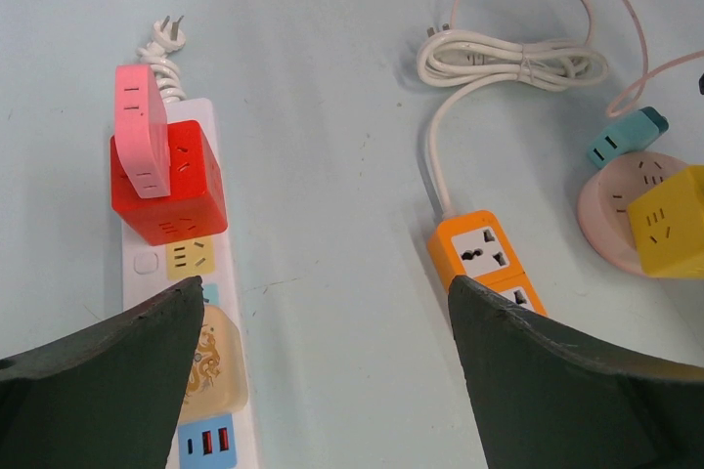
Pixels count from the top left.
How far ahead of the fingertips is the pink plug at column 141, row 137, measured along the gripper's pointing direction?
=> 9 centimetres
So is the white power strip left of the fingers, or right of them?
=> left
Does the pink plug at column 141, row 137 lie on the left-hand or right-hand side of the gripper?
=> left
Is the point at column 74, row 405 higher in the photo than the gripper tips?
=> no
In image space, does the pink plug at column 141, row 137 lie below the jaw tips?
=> no
